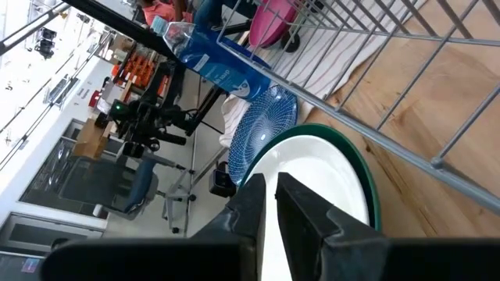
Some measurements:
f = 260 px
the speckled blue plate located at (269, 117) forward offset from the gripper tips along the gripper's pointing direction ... 407 millimetres
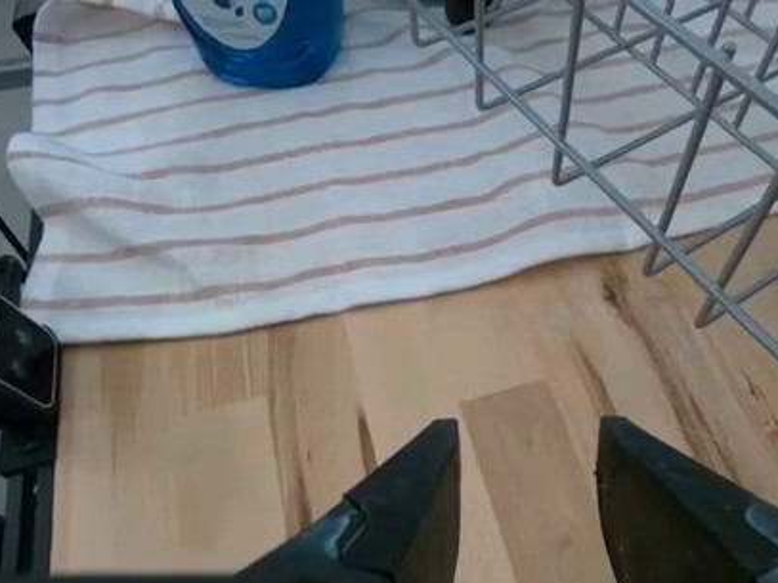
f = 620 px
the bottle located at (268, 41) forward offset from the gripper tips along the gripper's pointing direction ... 311 millimetres
